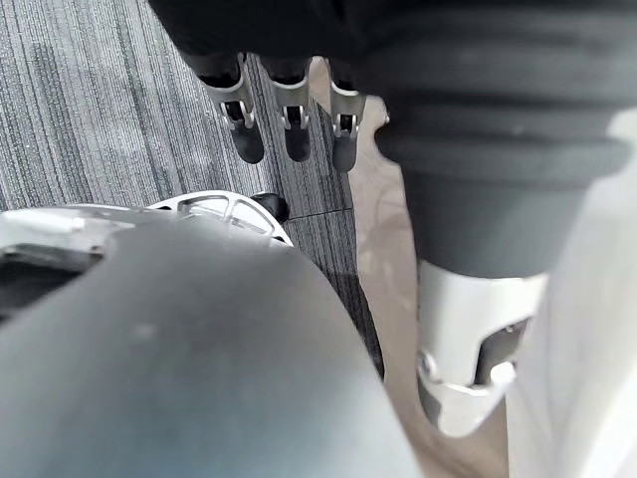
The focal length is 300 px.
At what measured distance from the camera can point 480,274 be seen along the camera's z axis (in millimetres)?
58

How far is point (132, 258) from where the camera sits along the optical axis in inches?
4.25

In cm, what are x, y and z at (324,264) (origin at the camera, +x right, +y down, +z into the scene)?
(-0.4, 3.5, 66.6)

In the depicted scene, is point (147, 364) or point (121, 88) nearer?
point (147, 364)

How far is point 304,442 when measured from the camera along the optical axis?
0.222ft

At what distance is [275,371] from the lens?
0.264 feet

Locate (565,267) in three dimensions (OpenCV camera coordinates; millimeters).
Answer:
(133, 11, 168)

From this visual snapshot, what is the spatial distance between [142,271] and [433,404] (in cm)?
9.8

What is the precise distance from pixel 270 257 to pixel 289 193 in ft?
1.65

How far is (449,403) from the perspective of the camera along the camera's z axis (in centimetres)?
7.6

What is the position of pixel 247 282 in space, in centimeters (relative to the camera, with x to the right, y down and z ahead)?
(-2.9, 1.2, 10.9)

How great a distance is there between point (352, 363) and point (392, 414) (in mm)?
21

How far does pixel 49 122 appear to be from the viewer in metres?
0.49

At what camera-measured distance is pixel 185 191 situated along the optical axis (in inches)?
22.24

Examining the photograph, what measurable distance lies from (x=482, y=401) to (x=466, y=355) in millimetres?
17

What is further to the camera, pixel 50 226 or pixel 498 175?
pixel 50 226

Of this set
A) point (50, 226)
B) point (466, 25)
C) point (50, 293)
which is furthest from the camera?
point (50, 226)

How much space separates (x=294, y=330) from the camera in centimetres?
9.6

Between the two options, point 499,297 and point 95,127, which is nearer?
point 499,297

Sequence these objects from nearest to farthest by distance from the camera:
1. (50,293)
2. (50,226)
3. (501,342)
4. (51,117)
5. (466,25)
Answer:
(466,25)
(501,342)
(50,293)
(50,226)
(51,117)

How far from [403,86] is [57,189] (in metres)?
0.66

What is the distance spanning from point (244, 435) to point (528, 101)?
0.08 metres

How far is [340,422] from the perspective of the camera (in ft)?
0.25
